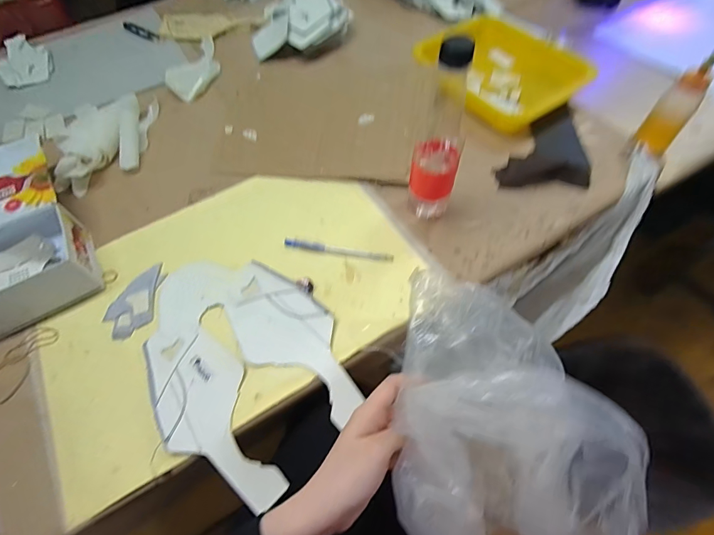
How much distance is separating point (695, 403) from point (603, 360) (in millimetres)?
157

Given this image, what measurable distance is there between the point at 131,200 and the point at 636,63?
899mm

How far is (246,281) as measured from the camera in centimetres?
45.5

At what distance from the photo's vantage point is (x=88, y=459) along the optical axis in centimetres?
37.4

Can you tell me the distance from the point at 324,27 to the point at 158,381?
2.066ft

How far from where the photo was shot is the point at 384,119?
57.0cm

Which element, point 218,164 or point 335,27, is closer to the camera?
point 218,164

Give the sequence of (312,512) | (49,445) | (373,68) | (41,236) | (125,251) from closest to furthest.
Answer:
(312,512), (49,445), (41,236), (125,251), (373,68)

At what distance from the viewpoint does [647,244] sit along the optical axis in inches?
47.48

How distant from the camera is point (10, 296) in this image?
0.42 meters

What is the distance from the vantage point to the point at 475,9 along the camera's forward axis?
0.79 m

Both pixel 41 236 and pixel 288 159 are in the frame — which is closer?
pixel 41 236

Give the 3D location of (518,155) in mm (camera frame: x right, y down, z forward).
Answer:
(232, -161, 543)

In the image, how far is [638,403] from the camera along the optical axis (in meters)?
0.76

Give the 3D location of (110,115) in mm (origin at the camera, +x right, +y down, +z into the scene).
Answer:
(-382, -236, 586)

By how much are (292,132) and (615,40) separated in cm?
66.4

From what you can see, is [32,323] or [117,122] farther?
[117,122]

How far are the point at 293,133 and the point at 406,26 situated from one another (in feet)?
1.18

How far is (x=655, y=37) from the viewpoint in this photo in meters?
0.72

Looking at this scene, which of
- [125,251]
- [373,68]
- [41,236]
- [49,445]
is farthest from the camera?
[373,68]

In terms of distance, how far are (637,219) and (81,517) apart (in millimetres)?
740

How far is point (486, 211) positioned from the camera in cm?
50.3

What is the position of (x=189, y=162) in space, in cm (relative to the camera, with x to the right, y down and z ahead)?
(-26.4, -16.4, 59.3)
